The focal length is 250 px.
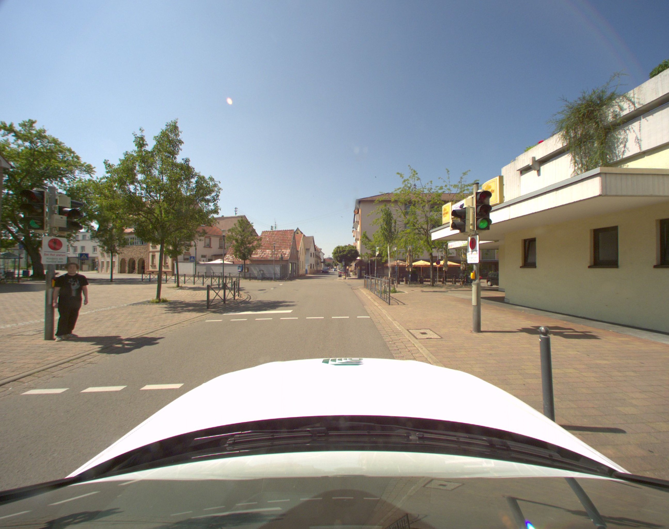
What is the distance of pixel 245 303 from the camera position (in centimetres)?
1172

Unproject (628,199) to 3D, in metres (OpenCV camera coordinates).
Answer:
(5.83, -1.26, 5.05)

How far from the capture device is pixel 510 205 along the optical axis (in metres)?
6.67

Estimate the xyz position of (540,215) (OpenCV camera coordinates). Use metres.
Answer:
(5.24, -1.23, 6.51)

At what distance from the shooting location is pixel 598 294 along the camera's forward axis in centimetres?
644

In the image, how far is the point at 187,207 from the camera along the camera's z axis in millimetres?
9830

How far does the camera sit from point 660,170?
4.54m

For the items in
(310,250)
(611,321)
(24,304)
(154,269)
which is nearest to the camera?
(611,321)

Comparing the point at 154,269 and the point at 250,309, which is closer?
the point at 250,309

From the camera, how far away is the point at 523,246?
8.97 m

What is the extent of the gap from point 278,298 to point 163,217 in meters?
6.32

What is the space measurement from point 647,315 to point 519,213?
10.8 feet

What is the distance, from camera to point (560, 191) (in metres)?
5.25

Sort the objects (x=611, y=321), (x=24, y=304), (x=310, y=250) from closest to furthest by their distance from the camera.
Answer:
(x=611, y=321)
(x=24, y=304)
(x=310, y=250)

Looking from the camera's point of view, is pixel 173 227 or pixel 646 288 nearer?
pixel 646 288

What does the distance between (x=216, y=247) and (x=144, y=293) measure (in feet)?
107

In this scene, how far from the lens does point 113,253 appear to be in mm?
24861

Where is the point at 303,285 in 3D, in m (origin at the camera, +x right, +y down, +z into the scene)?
(-3.16, 1.96, 22.34)

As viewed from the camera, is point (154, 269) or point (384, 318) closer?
point (384, 318)

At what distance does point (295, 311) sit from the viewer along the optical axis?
855 centimetres

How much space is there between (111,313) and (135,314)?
0.88 meters

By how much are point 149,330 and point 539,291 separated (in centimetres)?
1154

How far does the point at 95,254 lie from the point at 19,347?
77018 millimetres
